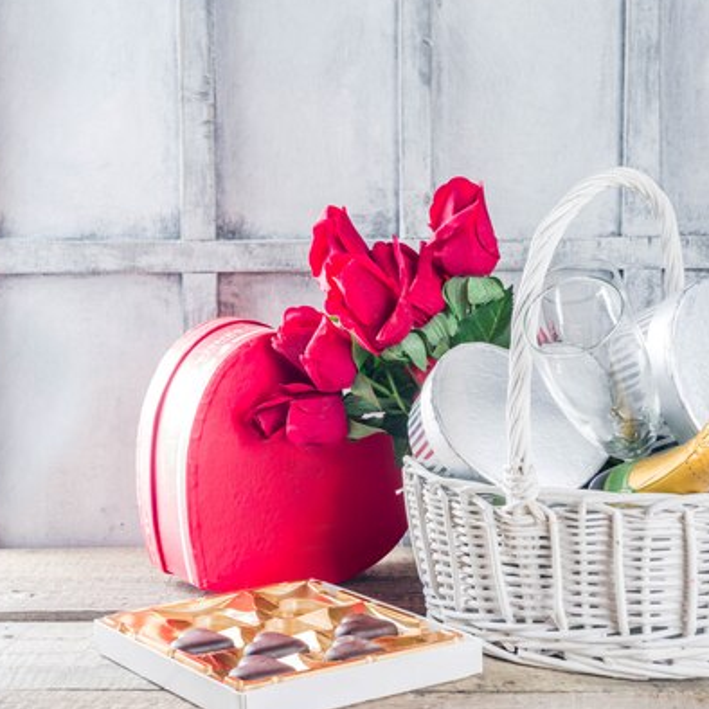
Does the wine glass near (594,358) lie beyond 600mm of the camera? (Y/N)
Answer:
Y
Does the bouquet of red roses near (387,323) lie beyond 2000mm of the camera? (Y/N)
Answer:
N
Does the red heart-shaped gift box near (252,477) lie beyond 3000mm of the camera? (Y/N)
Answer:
N
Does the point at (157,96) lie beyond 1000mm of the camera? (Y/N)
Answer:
Y
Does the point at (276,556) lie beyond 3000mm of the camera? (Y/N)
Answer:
N
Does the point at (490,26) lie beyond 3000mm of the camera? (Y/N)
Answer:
N
